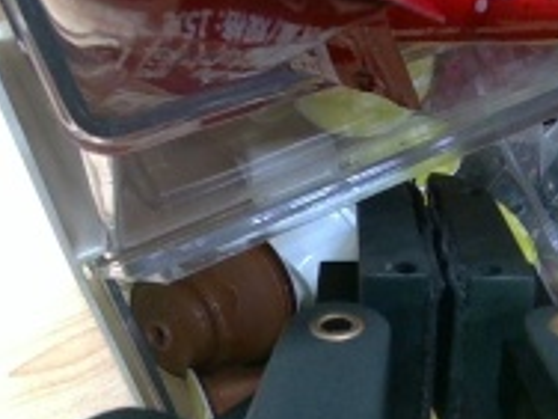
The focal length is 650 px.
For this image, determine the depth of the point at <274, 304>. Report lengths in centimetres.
Approximately 19.9 centimetres.
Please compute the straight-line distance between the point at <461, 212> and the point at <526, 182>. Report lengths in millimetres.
Approximately 126 millimetres.
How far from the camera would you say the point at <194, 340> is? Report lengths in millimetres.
Approximately 189 millimetres.
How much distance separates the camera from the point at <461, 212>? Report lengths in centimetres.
Approximately 10.4 centimetres.
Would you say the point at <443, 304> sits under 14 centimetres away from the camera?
Yes.
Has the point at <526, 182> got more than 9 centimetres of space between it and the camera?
Yes.
